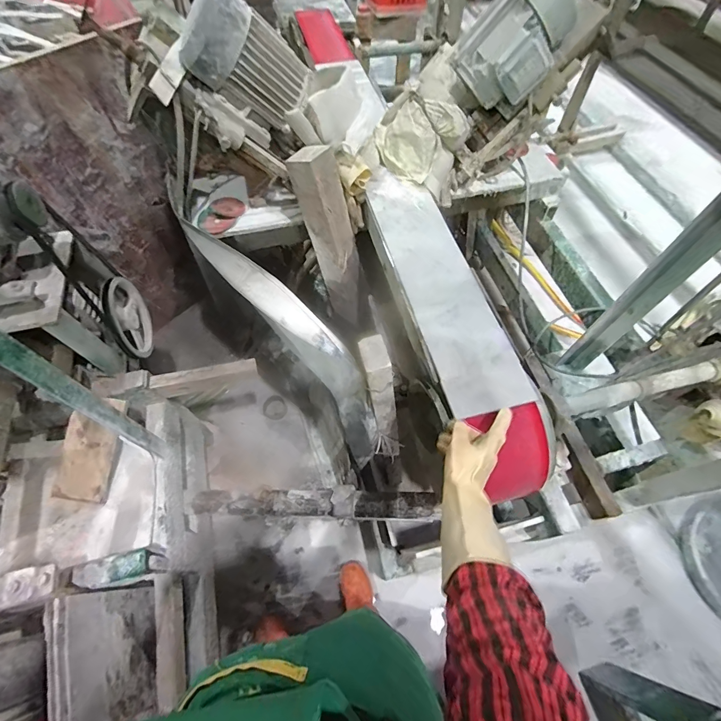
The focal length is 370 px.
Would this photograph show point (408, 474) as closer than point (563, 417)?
No

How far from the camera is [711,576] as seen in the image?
3.657 feet

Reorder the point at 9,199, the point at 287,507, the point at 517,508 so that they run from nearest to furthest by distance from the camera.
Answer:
the point at 9,199, the point at 287,507, the point at 517,508

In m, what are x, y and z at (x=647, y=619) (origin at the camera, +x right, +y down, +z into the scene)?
(0.865, 0.778, 1.100)

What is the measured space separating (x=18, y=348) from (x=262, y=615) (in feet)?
3.22

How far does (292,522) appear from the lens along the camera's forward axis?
1212 mm

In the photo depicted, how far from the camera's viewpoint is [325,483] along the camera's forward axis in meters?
1.30

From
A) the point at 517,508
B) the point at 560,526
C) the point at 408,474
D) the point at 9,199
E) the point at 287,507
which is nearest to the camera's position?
the point at 9,199

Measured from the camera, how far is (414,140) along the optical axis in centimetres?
85.1

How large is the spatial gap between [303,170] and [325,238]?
0.17 metres

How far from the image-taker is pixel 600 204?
2.01 meters

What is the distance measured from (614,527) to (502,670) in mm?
1175

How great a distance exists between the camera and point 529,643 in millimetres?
302

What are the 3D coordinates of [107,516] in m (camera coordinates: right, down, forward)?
(-0.585, 0.361, 0.845)

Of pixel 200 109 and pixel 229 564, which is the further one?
pixel 229 564

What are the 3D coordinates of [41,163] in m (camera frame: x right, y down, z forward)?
(-0.783, -0.484, 0.898)

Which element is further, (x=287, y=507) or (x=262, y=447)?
(x=262, y=447)

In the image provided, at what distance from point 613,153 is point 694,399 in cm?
199.8

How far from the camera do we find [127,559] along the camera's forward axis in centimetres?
73.6

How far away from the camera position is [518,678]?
0.27m

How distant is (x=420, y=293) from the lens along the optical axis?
2.453 ft

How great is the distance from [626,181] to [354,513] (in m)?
2.41

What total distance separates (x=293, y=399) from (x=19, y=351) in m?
0.93
